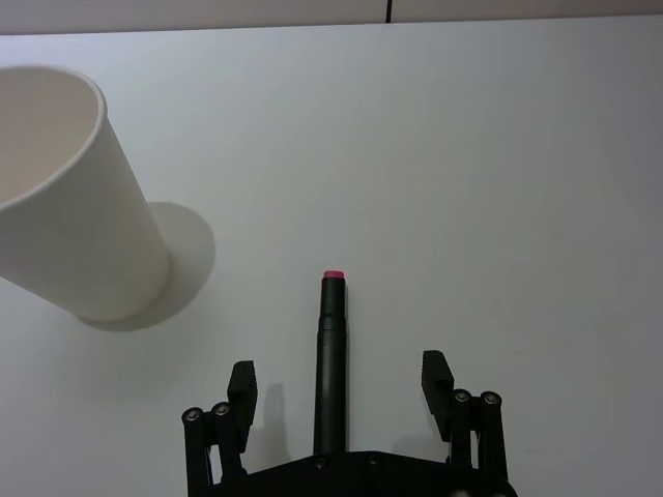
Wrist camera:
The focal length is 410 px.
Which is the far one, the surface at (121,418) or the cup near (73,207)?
surface at (121,418)
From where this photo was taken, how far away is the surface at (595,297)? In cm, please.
24.6
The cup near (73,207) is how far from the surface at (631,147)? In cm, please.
36.9
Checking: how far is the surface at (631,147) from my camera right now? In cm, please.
31.0
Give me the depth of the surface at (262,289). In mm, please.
255
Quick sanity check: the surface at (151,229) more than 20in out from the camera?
no
